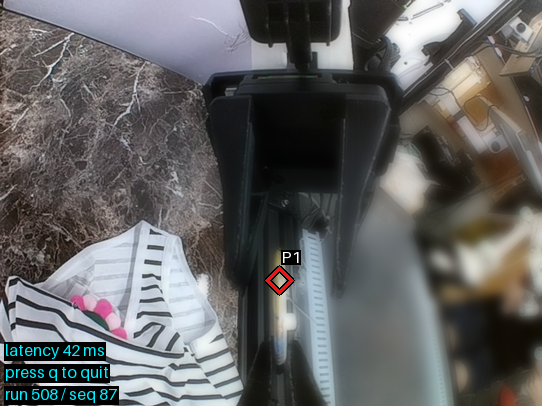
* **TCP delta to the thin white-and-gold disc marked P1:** 1 mm right, 24 mm up, 14 mm forward
